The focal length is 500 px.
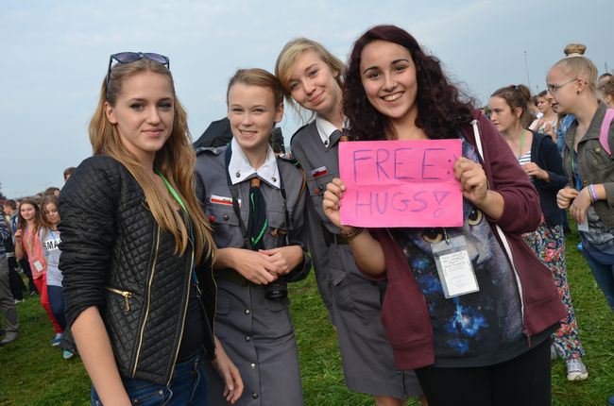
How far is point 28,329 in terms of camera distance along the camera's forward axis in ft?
27.9

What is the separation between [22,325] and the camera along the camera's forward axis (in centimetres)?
891

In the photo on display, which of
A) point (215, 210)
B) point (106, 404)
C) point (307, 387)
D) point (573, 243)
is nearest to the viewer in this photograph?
point (106, 404)

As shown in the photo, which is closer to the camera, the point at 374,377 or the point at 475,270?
the point at 475,270

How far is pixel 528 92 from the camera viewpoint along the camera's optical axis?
4539mm

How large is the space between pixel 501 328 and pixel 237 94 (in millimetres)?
1531

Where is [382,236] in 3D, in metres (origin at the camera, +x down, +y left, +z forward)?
(0.12, -0.28, 1.85)

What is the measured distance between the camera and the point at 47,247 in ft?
21.0

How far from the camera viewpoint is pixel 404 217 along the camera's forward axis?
1.73 meters

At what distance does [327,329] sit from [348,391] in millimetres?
1823

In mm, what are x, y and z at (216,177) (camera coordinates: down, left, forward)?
(-119, 431, 2393)

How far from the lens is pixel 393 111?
188cm

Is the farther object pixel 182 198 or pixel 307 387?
pixel 307 387

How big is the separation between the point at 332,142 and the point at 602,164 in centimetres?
173

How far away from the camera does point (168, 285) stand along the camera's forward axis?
1674mm

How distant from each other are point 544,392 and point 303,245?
120 centimetres

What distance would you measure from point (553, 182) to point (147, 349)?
347 cm

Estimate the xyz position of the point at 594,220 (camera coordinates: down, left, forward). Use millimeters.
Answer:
(107, -1758, 3062)

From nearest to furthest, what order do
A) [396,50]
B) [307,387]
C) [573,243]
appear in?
[396,50], [307,387], [573,243]

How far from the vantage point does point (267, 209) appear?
2373 mm

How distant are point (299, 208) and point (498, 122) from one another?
2.50 metres

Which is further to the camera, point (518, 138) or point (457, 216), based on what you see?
point (518, 138)

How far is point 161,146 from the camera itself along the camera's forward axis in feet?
6.17
